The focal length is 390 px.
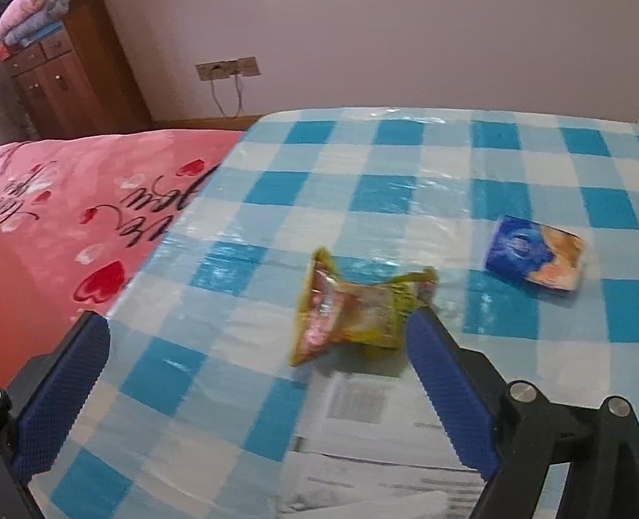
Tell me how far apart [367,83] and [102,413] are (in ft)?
4.907

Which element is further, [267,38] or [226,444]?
[267,38]

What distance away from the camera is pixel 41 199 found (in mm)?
724

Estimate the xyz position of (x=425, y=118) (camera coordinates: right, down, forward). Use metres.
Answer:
(0.132, -0.166, 0.436)

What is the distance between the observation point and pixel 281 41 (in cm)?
141.4

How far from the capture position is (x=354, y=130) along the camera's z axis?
449 millimetres

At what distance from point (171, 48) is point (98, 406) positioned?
1.865 meters

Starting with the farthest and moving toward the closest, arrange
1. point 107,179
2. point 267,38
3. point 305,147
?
point 267,38
point 107,179
point 305,147

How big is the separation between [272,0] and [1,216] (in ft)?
4.129

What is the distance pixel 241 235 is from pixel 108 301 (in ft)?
0.878

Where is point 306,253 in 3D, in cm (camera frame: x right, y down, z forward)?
(-1.1, -0.5, 32.8)

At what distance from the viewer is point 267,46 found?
1.448 meters

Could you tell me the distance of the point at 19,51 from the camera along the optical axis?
1514mm

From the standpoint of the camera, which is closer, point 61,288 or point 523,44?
point 61,288

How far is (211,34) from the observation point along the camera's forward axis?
4.856 ft

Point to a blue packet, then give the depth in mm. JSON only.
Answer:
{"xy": [535, 254], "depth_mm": 260}

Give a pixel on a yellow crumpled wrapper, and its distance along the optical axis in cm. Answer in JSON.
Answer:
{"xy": [352, 307], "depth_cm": 23.4}

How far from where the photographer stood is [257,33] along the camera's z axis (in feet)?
4.647

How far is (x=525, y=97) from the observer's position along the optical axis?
1.224 metres
